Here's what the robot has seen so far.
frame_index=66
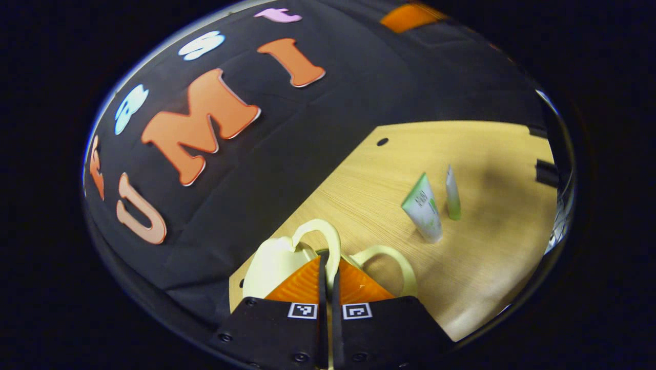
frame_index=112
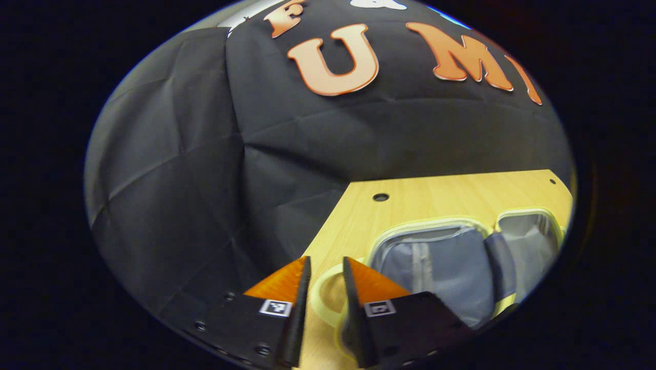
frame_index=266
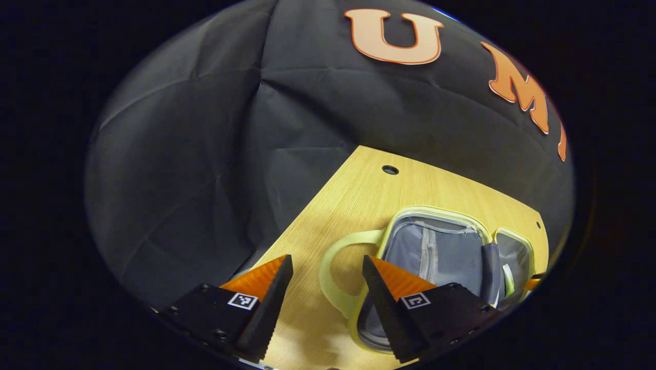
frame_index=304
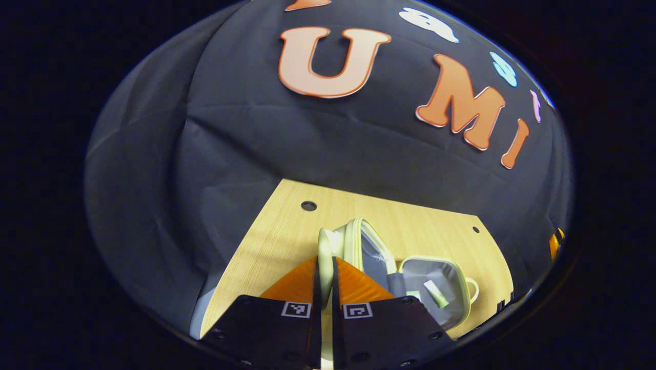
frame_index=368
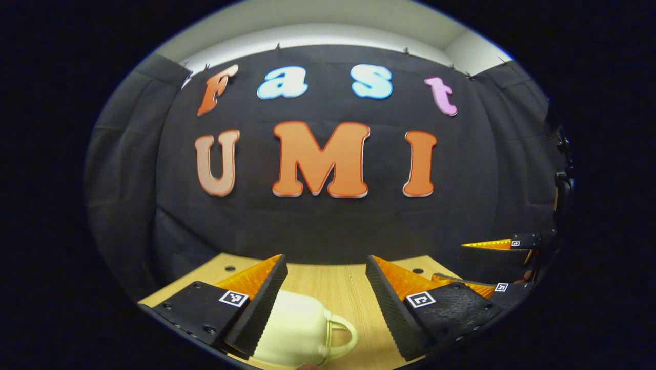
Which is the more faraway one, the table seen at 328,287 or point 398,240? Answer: Point 398,240.
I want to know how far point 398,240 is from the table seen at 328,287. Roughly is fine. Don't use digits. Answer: Seventeen inches.
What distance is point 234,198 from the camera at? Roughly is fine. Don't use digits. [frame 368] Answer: Twenty-six inches.
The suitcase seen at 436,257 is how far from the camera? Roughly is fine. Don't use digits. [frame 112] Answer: Nine inches.
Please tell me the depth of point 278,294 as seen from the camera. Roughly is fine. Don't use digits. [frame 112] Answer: Three inches.
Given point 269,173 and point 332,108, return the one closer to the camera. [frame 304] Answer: Point 332,108.
